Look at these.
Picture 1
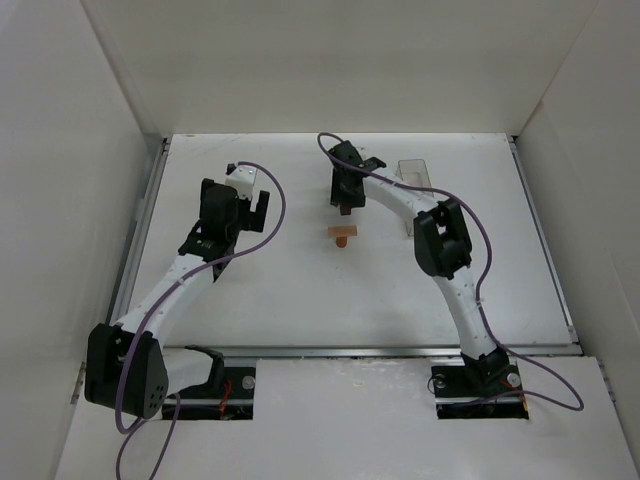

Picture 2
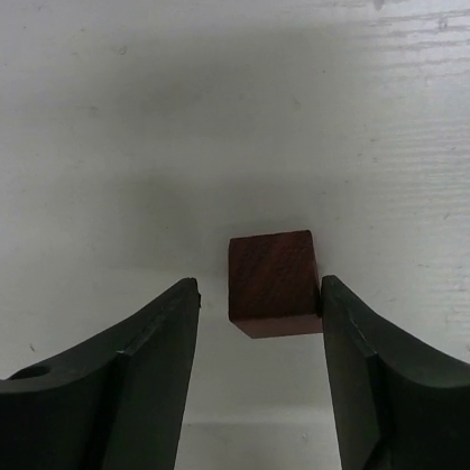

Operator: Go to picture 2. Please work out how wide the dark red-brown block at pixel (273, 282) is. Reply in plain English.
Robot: The estimated width of the dark red-brown block at pixel (273, 282) is 3.0 centimeters.
